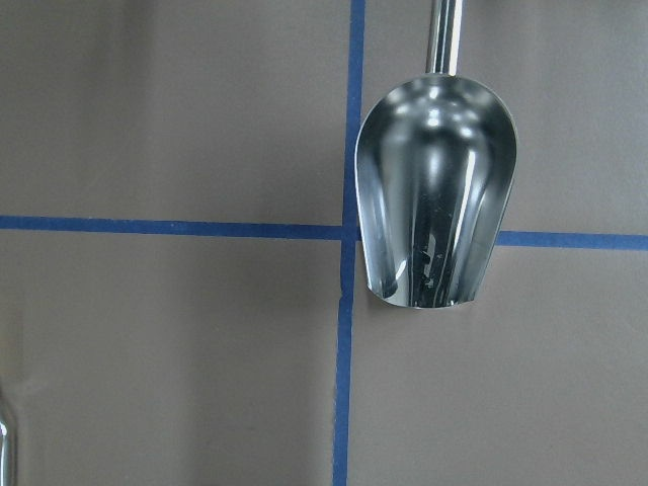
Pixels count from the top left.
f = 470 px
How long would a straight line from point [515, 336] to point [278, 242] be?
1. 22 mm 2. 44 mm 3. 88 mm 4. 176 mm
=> 4
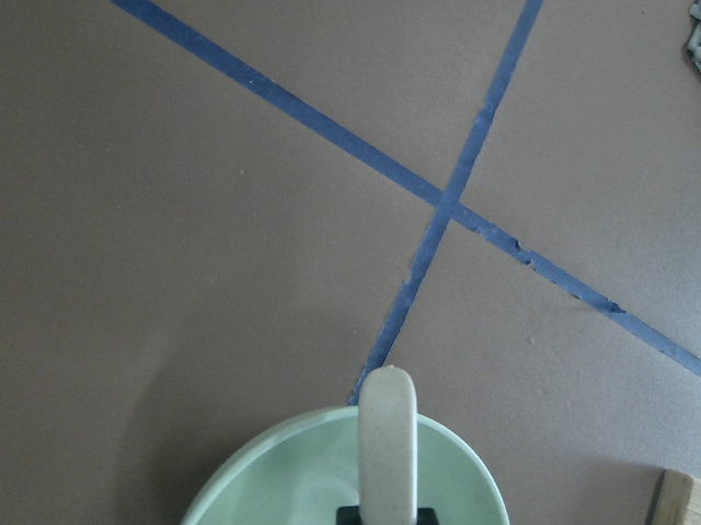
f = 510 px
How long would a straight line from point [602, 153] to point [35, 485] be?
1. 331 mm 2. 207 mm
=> 1
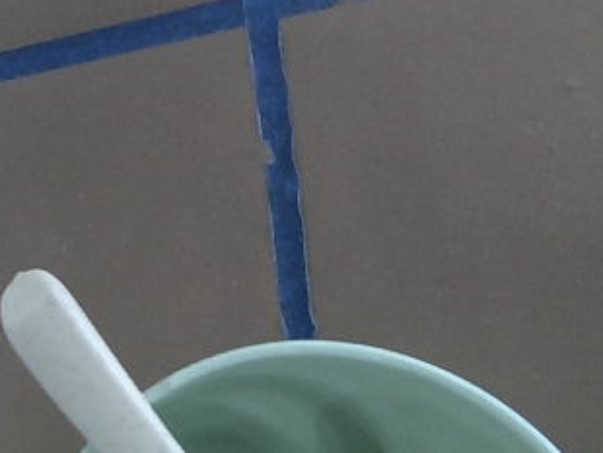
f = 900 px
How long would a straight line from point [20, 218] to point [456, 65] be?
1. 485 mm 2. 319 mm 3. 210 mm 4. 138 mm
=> 4
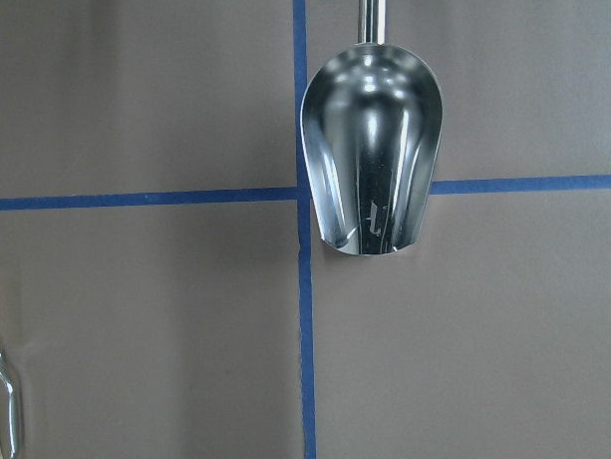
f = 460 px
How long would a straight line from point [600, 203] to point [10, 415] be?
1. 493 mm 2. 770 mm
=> 1
